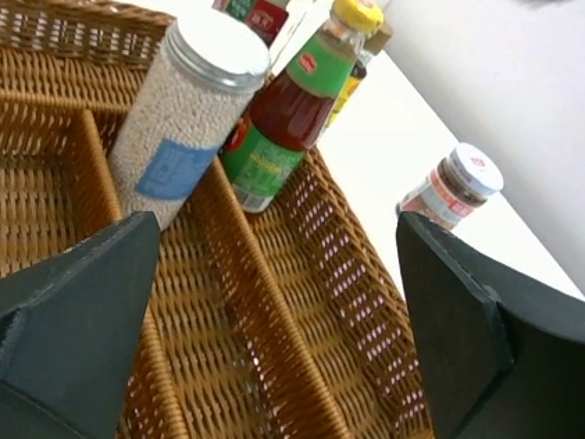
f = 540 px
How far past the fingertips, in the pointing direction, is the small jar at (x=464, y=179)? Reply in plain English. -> Ignoring sideways offset, the small jar at (x=464, y=179) is ahead of the fingertips along the approach axis by 9.3 inches.
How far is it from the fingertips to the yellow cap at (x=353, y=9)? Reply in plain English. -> The gap from the gripper tips to the yellow cap at (x=353, y=9) is around 8.5 inches.
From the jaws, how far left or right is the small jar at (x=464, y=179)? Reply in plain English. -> Compared with the fingertips, the small jar at (x=464, y=179) sits off to the side by 6.7 inches to the right.
